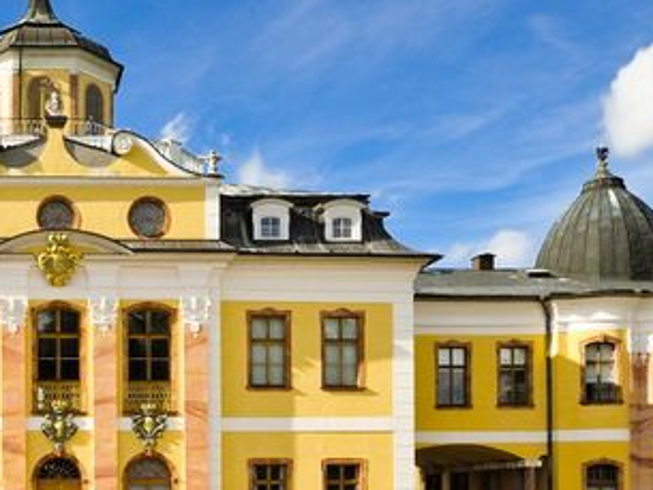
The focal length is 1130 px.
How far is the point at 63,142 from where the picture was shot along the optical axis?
93.7 feet

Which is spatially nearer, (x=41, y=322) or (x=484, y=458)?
(x=41, y=322)

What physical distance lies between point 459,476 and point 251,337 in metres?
10.8

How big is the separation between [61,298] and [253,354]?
529 centimetres

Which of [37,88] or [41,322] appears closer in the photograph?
[41,322]

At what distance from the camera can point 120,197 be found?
2879 cm

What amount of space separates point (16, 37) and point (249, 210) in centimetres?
972

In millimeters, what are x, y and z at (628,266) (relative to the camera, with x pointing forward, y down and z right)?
(35711, 662, 8419)

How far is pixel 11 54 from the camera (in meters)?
33.7

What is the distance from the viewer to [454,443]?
108ft

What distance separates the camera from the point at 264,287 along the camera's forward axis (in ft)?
98.2

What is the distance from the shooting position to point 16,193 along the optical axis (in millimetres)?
28021

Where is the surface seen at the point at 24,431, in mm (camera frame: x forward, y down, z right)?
(27274, 4650, -7441)

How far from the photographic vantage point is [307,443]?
29.8 metres

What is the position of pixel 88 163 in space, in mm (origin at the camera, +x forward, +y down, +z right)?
(28768, -2122, -6090)

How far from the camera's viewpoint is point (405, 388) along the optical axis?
30.7 meters

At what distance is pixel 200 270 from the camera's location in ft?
94.5

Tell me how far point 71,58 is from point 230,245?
8866 millimetres

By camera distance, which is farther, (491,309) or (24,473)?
(491,309)

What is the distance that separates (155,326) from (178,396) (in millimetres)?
1902

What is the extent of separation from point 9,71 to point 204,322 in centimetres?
1092
